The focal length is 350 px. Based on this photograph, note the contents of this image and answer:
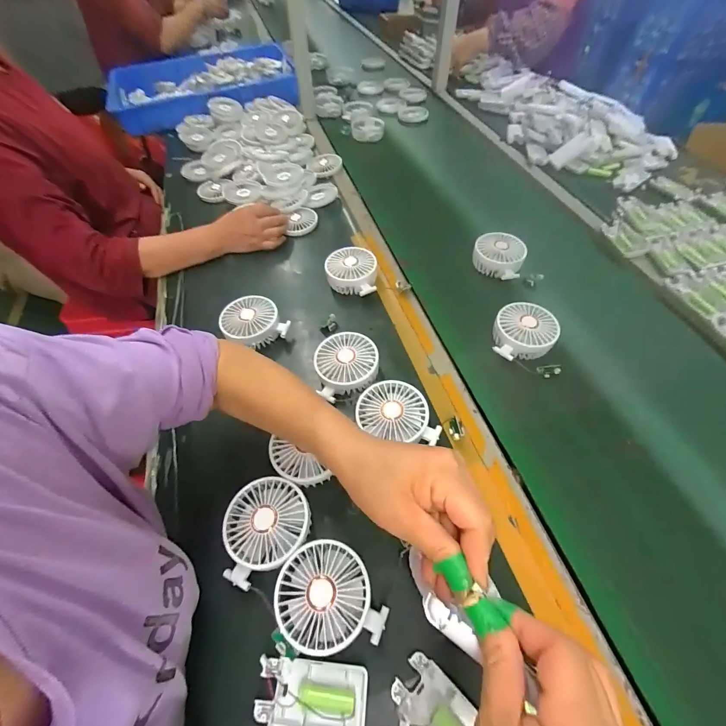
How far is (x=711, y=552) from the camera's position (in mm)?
385

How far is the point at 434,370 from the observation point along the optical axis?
19.55 inches

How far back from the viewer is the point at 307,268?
0.654m

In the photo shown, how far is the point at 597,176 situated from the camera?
0.759m

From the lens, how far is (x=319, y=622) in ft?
1.084

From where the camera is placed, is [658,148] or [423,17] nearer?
[658,148]

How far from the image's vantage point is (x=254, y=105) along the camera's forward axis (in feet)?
3.044

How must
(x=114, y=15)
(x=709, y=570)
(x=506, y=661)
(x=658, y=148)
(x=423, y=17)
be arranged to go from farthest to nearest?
(x=423, y=17) > (x=114, y=15) > (x=658, y=148) > (x=709, y=570) > (x=506, y=661)

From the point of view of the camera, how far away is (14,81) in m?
0.546

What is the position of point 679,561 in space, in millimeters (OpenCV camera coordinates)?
(361, 227, 394)

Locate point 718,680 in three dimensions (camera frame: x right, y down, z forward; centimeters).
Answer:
(34.6, 30.9, 33.6)

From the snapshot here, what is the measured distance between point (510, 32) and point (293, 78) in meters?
0.611

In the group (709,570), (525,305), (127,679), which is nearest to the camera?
(127,679)

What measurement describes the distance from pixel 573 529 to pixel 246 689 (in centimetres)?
41.2

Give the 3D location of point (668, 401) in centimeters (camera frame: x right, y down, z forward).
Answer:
(48.7, 6.2, 55.1)

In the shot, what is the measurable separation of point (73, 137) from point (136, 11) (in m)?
0.836

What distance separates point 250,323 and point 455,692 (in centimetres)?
47.7

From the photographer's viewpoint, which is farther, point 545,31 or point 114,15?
point 114,15

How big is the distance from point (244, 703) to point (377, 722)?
0.377ft

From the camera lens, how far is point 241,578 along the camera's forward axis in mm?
345

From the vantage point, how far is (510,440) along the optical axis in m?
0.499

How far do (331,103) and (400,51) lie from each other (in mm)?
426

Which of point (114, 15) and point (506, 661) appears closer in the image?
point (506, 661)
